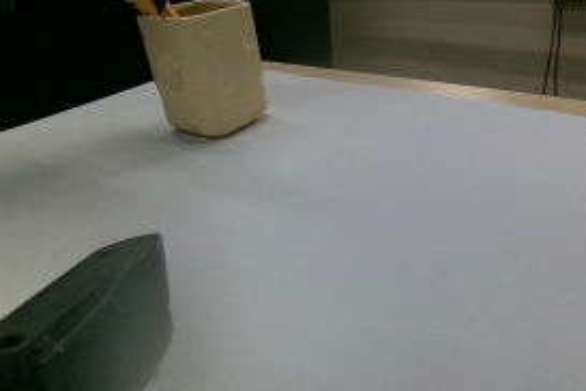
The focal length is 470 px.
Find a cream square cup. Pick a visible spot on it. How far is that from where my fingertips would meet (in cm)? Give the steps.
Where the fingertips would meet: pixel (387, 245), depth: about 11.2 cm
Cream square cup: pixel (198, 41), depth: about 38.6 cm
Ahead = object depth - fingertip depth = 38.6 - 11.2 = 27.4 cm
Right of the fingertips: about -13.5 cm
Down from the fingertips: about -15.3 cm
Straight-line distance = sqrt(ahead^2 + right^2 + down^2) = sqrt(27.4^2 + (-13.5)^2 + (-15.3)^2) = 34.2 cm
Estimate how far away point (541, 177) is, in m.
0.327
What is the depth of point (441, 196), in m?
0.317
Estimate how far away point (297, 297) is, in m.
0.244
